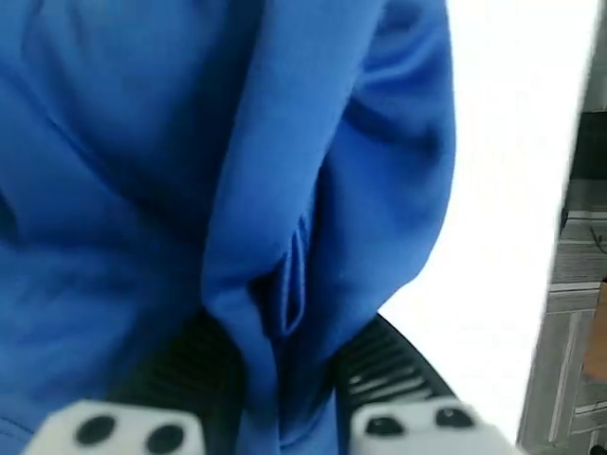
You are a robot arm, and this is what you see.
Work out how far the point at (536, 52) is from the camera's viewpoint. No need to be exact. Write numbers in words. twenty-four centimetres
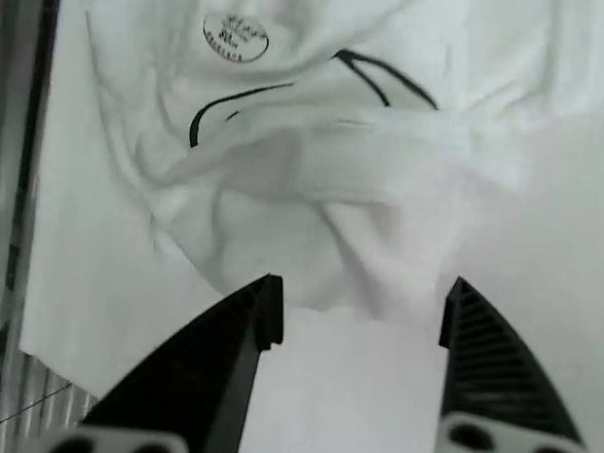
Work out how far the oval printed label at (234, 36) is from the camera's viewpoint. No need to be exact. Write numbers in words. nineteen centimetres
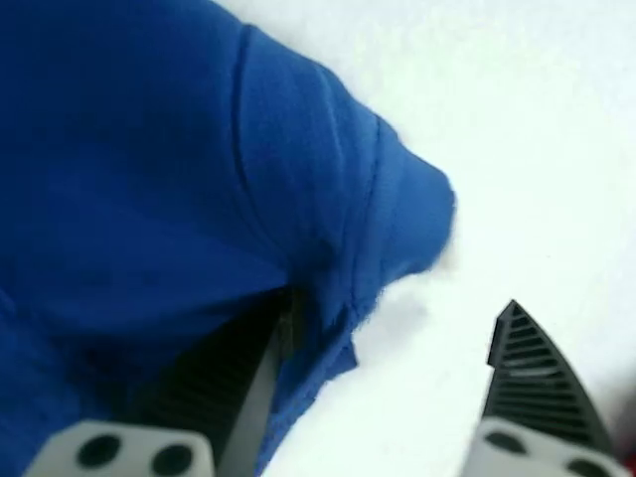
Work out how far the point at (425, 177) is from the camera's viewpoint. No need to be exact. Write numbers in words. thirteen centimetres
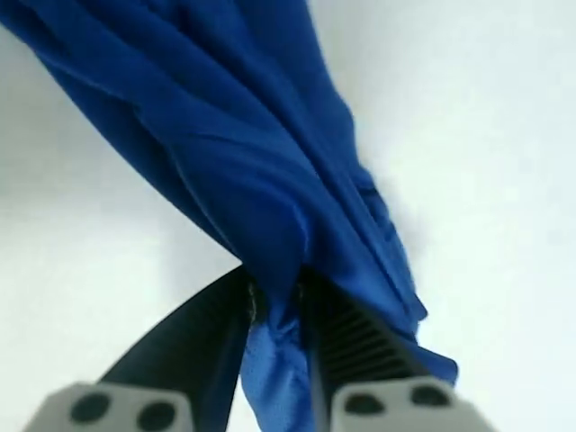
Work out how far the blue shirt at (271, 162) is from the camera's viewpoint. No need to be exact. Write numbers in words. thirteen centimetres
